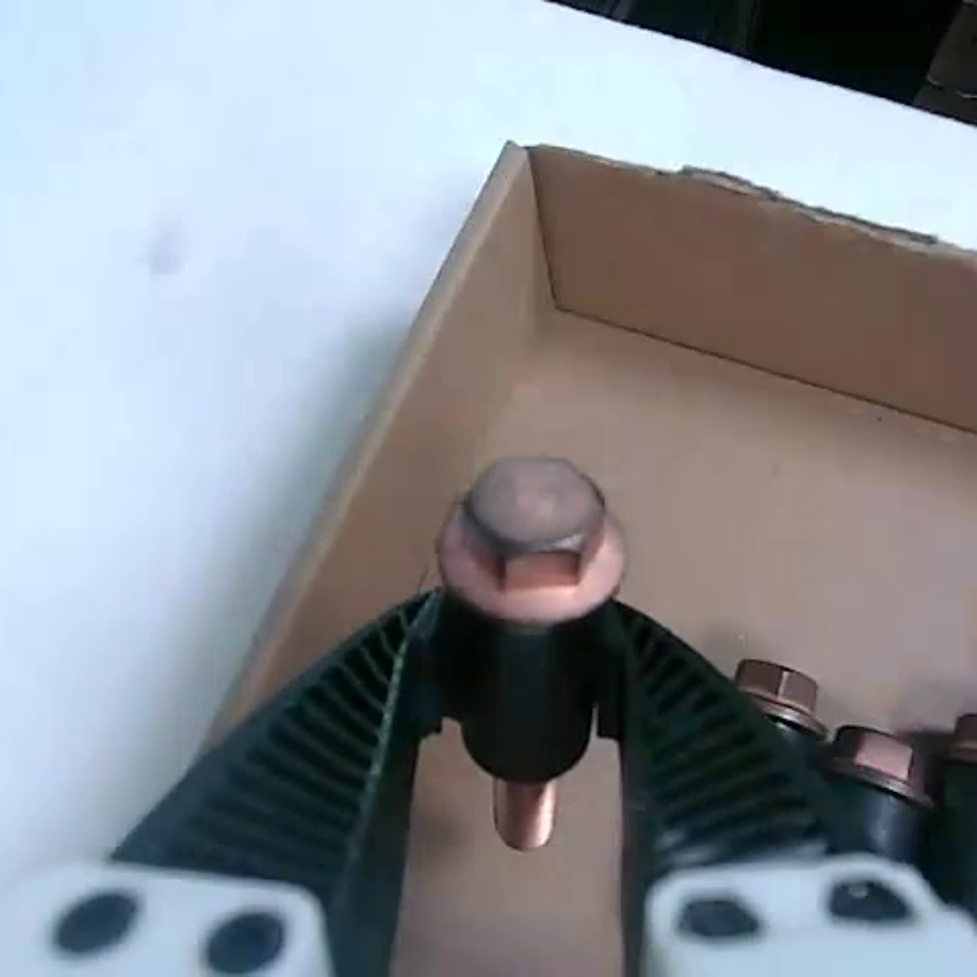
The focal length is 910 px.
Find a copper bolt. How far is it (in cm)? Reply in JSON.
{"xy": [780, 691], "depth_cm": 16.7}
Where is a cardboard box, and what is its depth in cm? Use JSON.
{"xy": [890, 456], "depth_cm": 20.8}
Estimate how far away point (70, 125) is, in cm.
27.0
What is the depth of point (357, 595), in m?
0.170
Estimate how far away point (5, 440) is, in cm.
22.3
